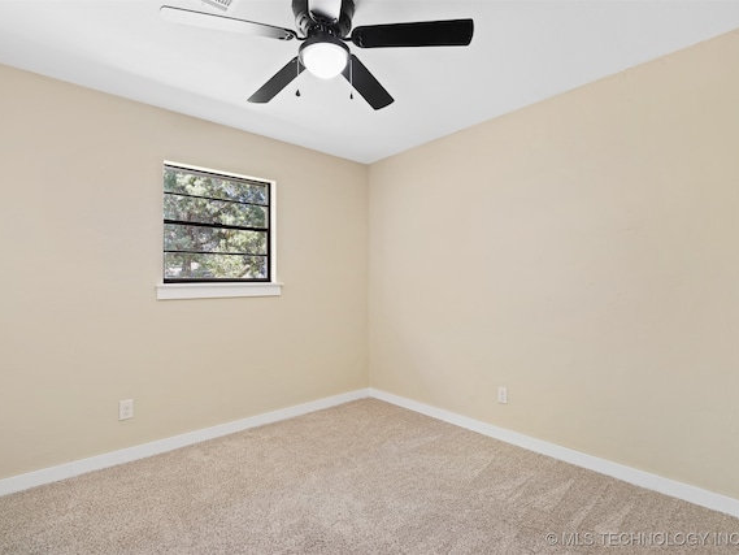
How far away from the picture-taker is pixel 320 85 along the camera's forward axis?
7.95 feet

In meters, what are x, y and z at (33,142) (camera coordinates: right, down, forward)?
(-1.95, -0.78, 2.24)

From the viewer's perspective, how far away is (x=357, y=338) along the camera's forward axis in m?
3.96

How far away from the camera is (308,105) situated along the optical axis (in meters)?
2.70

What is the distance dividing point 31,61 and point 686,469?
4205mm

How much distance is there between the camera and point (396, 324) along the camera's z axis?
375cm

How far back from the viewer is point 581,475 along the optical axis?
2.36 metres

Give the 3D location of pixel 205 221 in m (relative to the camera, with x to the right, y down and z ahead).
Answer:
(-1.27, -0.43, 3.01)

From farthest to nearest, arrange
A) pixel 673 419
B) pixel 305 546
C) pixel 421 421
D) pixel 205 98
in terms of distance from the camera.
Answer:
pixel 421 421, pixel 205 98, pixel 673 419, pixel 305 546

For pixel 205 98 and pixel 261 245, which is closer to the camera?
pixel 205 98

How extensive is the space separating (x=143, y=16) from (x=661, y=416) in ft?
11.0

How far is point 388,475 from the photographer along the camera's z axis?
7.83ft

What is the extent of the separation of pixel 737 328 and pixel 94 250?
3617 millimetres

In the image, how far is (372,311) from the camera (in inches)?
158

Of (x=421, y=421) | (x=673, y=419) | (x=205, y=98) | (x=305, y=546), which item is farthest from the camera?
(x=421, y=421)

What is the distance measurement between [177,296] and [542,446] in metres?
2.75

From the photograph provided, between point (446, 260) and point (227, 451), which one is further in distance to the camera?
point (446, 260)

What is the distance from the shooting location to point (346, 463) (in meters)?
2.54

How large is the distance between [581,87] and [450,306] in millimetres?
1778

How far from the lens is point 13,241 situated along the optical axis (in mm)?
2191

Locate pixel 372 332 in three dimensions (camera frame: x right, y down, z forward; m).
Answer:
(0.03, 0.56, 4.00)

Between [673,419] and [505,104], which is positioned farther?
[505,104]

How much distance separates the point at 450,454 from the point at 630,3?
2.68m
